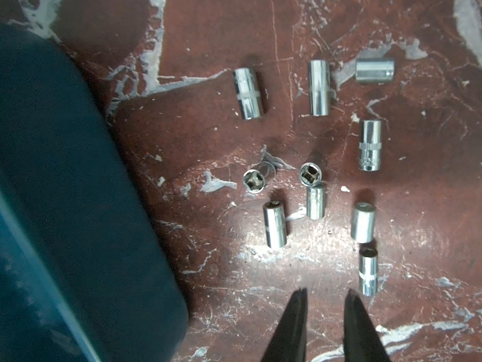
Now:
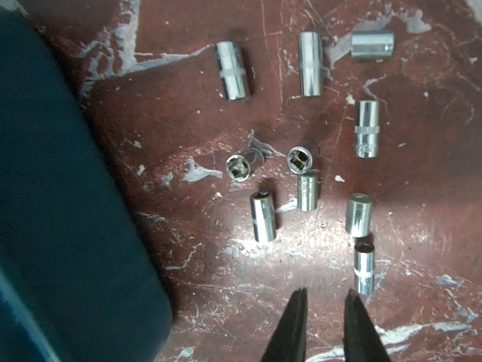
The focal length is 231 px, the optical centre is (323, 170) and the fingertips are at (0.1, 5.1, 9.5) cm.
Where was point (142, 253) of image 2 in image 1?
[161, 258]
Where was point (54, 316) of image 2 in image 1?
[93, 316]
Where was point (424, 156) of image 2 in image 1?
[422, 168]
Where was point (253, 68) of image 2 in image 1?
[266, 90]
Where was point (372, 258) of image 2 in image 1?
[375, 262]
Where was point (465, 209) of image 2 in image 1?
[460, 217]
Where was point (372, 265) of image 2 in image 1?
[375, 268]
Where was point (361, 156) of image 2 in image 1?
[365, 169]
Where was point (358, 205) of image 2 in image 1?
[362, 213]
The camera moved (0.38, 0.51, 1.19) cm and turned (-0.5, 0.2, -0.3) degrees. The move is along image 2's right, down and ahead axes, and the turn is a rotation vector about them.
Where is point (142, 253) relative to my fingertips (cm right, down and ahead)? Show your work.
In image 1: (161, 258)
Lens distortion: small
Corrected for the turn = (161, 258) rotated by (0.5, -0.2, 0.3) degrees = (160, 255)
Parallax in x = 160 - 142 = 18 px
Pixels from centre = 160 - 323 = -163 px
Depth = (focal length × move right - pixels from centre × move ahead) / parallax = (231 × 0.38 - (-163) × 1.19) / 18 = (87.78 - (-193.97)) / 18 = 281.75 / 18 = 15.7 cm
Right of the camera ≈ -12.3 cm
Down from the camera ≈ 5.3 cm
Offset = (right, down, depth) - fingertips = (-12.3, 5.3, 15.7) - (0.1, 5.1, 9.5) = (-12.4, 0.2, 6.2) cm
Is that point where the fingertips would close? no
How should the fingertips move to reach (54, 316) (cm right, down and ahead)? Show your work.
In image 1: (93, 316)
Lens distortion: small
Corrected for the turn = (93, 316) rotated by (0.5, -0.2, 0.3) degrees = (92, 312)
Parallax in x = 92 - 54 = 38 px
Pixels from centre = 92 - 323 = -231 px
Depth = (focal length × move right - pixels from centre × move ahead) / parallax = (231 × 0.38 - (-231) × 1.19) / 38 = (87.78 - (-274.89)) / 38 = 362.67 / 38 = 9.5 cm
Right of the camera ≈ -11.1 cm
Down from the camera ≈ 5.7 cm
Offset = (right, down, depth) - fingertips = (-11.1, 5.7, 9.5) - (0.1, 5.1, 9.5) = (-11.2, 0.6, 0.0) cm
Is that point where the fingertips would close? no
